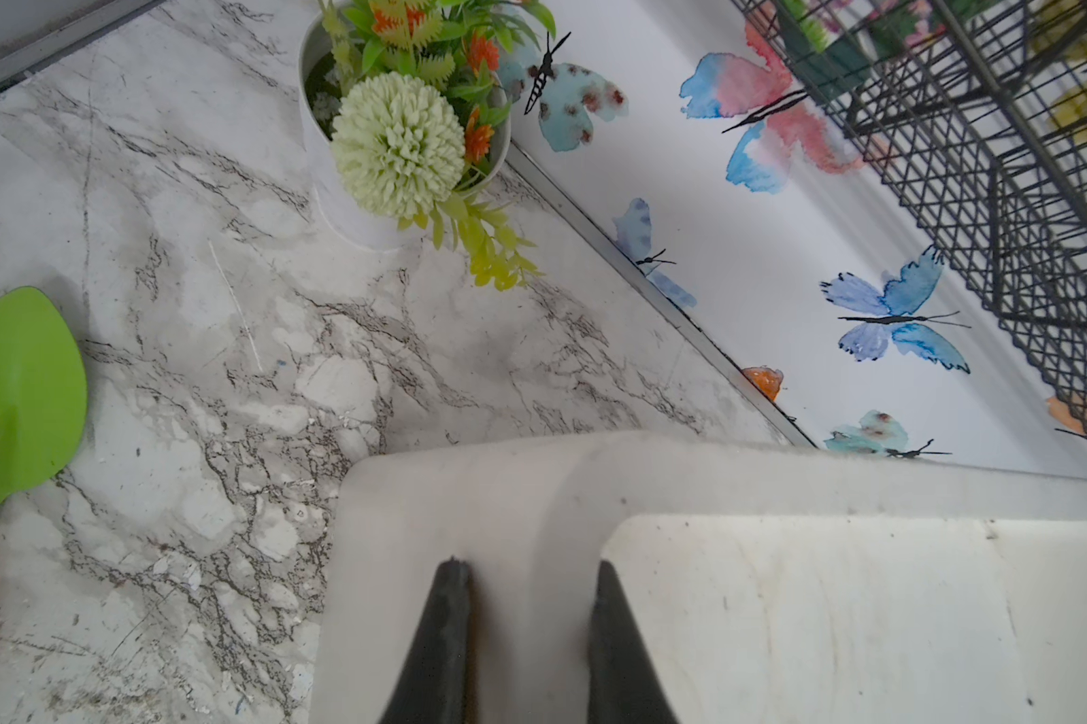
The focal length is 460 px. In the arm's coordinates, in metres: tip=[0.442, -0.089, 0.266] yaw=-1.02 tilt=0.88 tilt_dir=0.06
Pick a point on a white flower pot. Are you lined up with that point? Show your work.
White flower pot: at (371, 232)
Spot straight below the gripper: (507, 583)
Error right in the image ≈ 0.012 m, after correcting for the viewing angle (in raw pixels, the point is left of the landing spot)
Error up in the image ≈ 0.174 m
Image right, in the arm's axes = (cos(yaw), sin(yaw)) = (cos(-1.02), sin(-1.02)) = (0.523, -0.852)
Image up, in the arm's axes = (-sin(yaw), cos(yaw)) = (0.852, 0.523)
Move = error right × image right + error up × image up = 0.012 × (0.523, -0.852) + 0.174 × (0.852, 0.523) = (0.155, 0.081) m
Goal = tip + move = (0.442, -0.089) + (0.155, 0.081) = (0.597, -0.008) m
Distance to move = √(0.155² + 0.081²) = 0.175 m
Lined up (within 0.02 m)? 0.175 ≥ 0.02, so no
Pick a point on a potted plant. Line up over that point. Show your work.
Potted plant: at (403, 96)
Spot straight below the gripper: (507, 583)
Error right in the image ≈ -0.008 m
Error up in the image ≈ 0.173 m
Image right, in the arm's axes = (cos(yaw), sin(yaw)) = (cos(-1.02), sin(-1.02)) = (0.523, -0.852)
Image up, in the arm's axes = (-sin(yaw), cos(yaw)) = (0.852, 0.523)
Move = error right × image right + error up × image up = -0.008 × (0.523, -0.852) + 0.173 × (0.852, 0.523) = (0.143, 0.097) m
Goal = tip + move = (0.442, -0.089) + (0.143, 0.097) = (0.585, 0.008) m
Distance to move = √(0.143² + 0.097²) = 0.173 m
Lined up already (within 0.02 m)? 0.173 ≥ 0.02, so no
